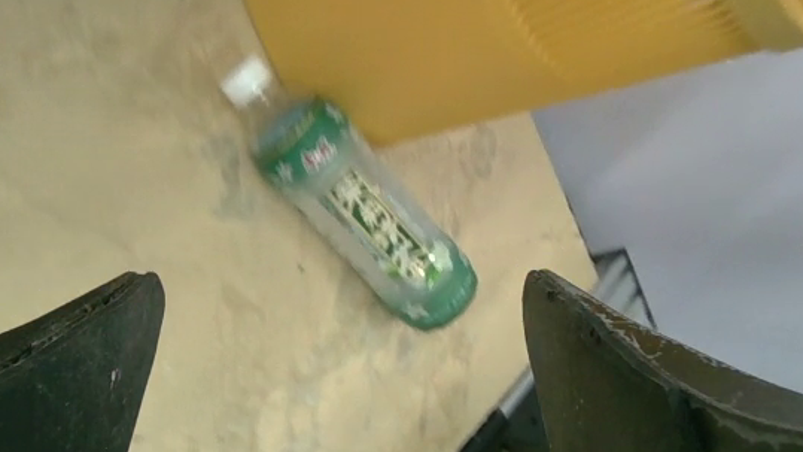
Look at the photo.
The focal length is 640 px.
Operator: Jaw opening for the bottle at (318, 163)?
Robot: Approx. 2.3 inches
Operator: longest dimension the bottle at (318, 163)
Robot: Approx. 8.5 inches
